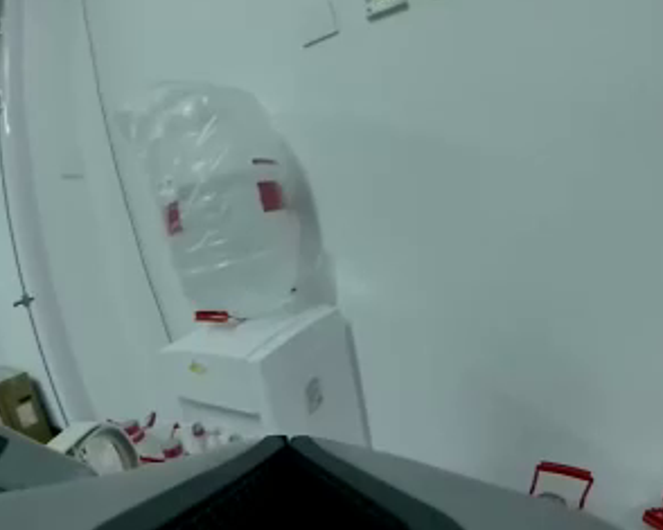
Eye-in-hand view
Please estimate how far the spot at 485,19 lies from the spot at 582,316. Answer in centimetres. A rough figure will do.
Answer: 56 centimetres.
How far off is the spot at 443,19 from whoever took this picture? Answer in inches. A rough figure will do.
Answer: 21 inches.
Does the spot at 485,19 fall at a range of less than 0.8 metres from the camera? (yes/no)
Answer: Yes.
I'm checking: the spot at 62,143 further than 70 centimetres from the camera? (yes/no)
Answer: Yes.
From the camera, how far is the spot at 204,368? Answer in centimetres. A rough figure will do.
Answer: 54 centimetres.
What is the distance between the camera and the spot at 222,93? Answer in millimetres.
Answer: 553 millimetres.
